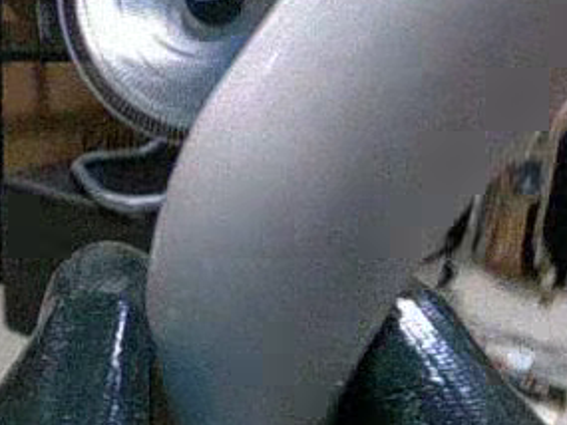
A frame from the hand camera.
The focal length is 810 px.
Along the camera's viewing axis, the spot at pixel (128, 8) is 114.5 centimeters out.
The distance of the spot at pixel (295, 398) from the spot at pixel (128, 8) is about 114.2 centimeters.
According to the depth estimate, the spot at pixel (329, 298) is 6.5 centimeters from the camera.
